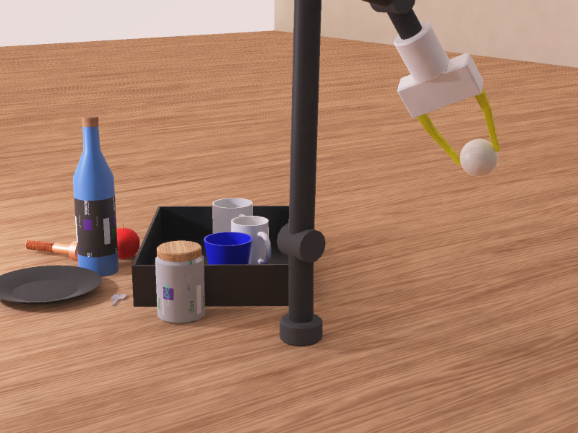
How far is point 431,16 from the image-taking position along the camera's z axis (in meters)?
5.83

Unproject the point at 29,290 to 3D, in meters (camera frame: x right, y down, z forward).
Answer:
(-0.470, 0.134, 1.782)

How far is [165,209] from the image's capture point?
2074mm

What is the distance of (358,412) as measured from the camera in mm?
1324

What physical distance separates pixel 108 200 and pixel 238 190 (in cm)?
70.8

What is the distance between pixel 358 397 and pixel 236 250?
19.07 inches

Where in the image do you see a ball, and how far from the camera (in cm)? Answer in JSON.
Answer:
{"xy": [478, 157], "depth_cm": 171.5}

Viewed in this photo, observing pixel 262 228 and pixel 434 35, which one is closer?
pixel 434 35

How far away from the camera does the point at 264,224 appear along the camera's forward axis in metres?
1.86

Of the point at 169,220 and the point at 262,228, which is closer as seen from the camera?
the point at 262,228

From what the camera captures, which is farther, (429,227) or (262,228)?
(429,227)

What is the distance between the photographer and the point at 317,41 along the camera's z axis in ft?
4.72

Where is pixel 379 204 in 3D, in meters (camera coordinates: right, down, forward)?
(0.219, -0.029, 2.381)

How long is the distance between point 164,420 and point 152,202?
115.7 centimetres

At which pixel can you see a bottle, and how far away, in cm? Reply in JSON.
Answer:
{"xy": [95, 206], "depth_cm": 182.8}

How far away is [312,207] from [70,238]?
794 mm

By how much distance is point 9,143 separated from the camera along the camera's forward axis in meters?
3.12

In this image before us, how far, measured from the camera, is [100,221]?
6.032 ft

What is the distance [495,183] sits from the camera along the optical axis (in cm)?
258.7
